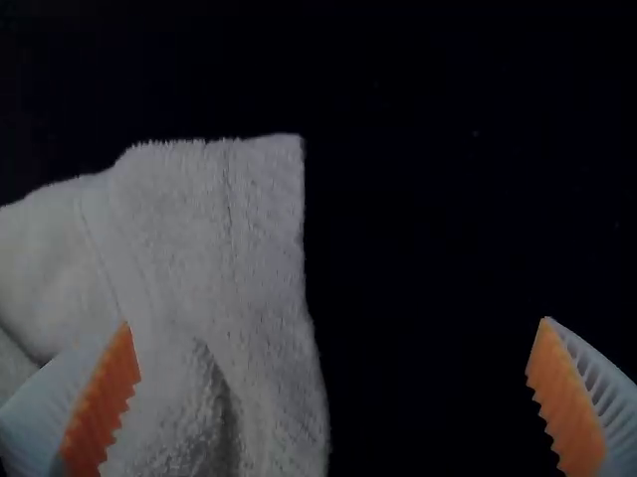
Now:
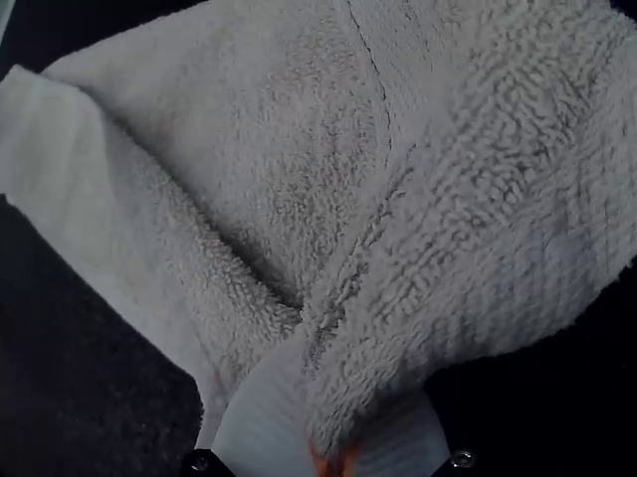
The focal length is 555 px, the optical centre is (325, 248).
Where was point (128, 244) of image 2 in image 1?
out of view
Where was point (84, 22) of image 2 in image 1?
out of view
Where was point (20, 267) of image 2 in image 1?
out of view
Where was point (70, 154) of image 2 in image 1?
out of view
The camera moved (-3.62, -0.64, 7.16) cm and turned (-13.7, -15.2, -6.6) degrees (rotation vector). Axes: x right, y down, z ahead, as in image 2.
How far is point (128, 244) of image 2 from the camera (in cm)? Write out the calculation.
Same point in image 1: out of view, so can't triangulate
Estimated depth ≈ 18.6 cm
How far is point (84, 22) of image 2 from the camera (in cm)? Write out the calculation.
Same point in image 1: out of view, so can't triangulate
Estimated depth ≈ 28.5 cm
